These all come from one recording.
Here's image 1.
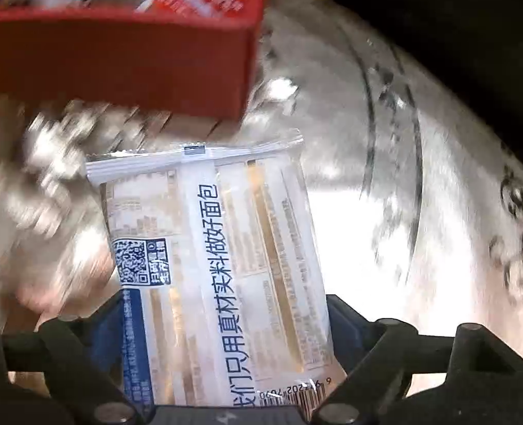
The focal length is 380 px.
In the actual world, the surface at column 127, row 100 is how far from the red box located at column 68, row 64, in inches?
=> The direct distance between the surface at column 127, row 100 and the red box located at column 68, row 64 works out to 1.5 inches.
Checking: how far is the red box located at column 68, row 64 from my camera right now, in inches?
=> The z-distance from the camera to the red box located at column 68, row 64 is 6.3 inches.
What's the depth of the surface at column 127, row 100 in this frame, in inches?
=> Relative to the camera, the surface at column 127, row 100 sits at a depth of 7.4 inches.
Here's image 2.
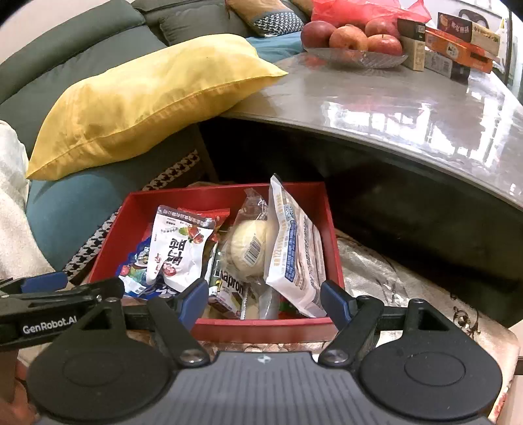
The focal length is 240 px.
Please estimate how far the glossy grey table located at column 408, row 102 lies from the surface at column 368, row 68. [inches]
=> The surface at column 368, row 68 lies at a distance from the glossy grey table located at column 408, row 102 of about 7.0 inches.
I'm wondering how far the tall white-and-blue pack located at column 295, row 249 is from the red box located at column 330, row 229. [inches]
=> distance from the red box located at column 330, row 229 to the tall white-and-blue pack located at column 295, row 249 is roughly 2.6 inches
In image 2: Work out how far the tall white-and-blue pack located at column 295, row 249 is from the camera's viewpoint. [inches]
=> The camera is separated from the tall white-and-blue pack located at column 295, row 249 by 8.1 inches.
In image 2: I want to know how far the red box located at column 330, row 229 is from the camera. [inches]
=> The camera sees the red box located at column 330, row 229 at a depth of 9.9 inches.
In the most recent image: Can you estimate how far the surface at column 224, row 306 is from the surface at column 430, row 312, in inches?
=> The real-world distance between the surface at column 430, row 312 and the surface at column 224, row 306 is approximately 7.6 inches.
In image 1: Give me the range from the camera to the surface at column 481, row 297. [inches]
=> Seen from the camera, the surface at column 481, row 297 lies at a depth of 6.8 inches.
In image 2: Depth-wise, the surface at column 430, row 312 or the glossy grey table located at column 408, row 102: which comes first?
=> Between the surface at column 430, row 312 and the glossy grey table located at column 408, row 102, the lens is nearest to the surface at column 430, row 312.
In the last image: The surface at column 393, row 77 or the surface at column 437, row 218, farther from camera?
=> In terms of distance to the camera, between the surface at column 393, row 77 and the surface at column 437, row 218 the larger belongs to the surface at column 393, row 77.
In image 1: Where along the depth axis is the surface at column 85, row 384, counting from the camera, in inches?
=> The surface at column 85, row 384 sits 2.5 inches from the camera.
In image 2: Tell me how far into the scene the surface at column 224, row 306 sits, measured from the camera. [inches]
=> From the lens, the surface at column 224, row 306 is about 9.1 inches away.
